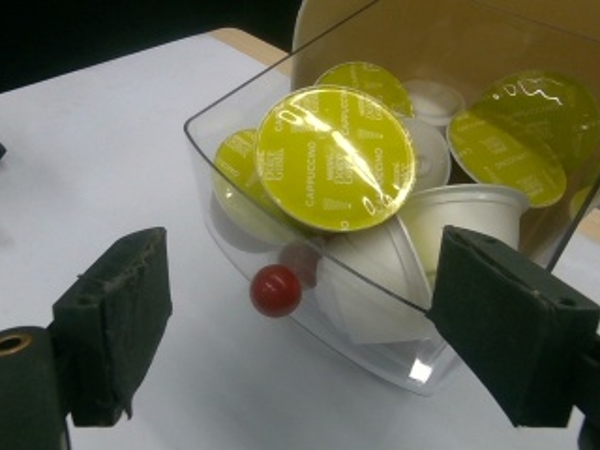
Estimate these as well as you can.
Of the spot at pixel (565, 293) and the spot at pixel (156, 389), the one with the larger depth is the spot at pixel (156, 389).
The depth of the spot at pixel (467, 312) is 0.088 metres.
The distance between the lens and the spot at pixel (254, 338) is 0.257 metres.
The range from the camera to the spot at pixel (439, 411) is 0.246 metres.
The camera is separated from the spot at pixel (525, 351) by 0.073 metres.
